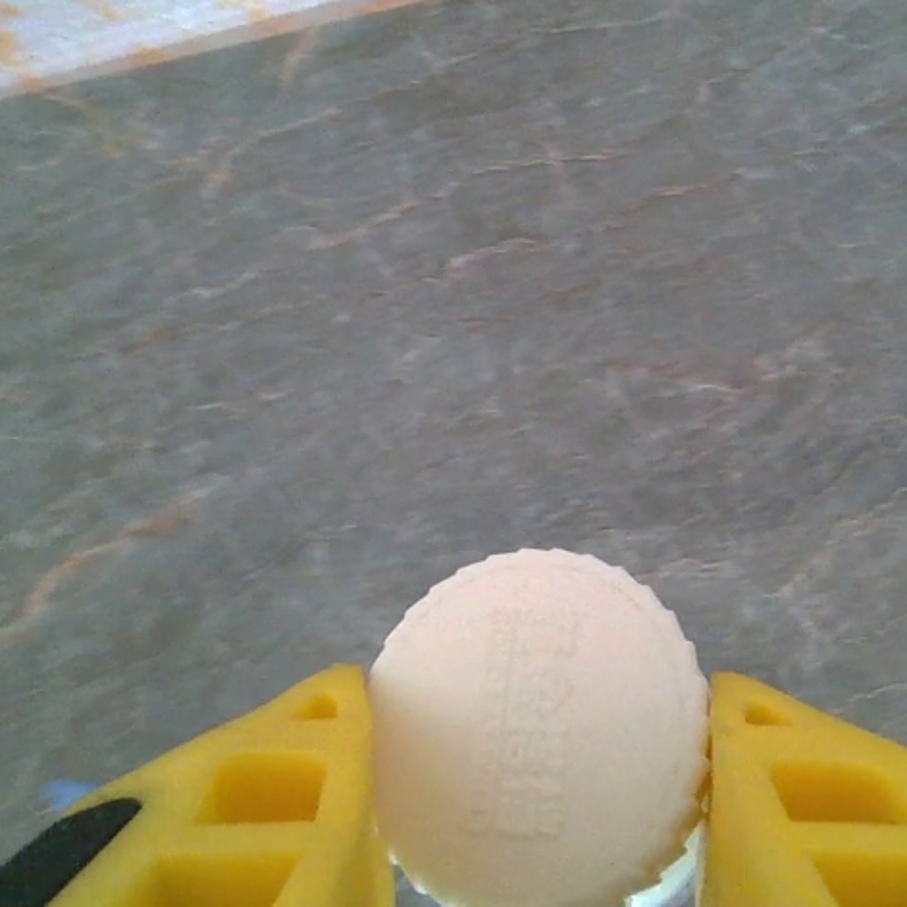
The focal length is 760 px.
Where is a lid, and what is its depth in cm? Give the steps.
Position in the image: (542, 725)
Edges: (374, 727), (707, 727)
Apparent span = 707 - 374 = 333 px
Actual span: about 3.5 cm
Depth = focal length * actual span / apparent span = 760 * 3.5 / 333 = 8.0 cm
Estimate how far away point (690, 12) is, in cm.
32.8
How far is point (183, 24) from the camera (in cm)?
38.9
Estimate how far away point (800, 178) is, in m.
0.291
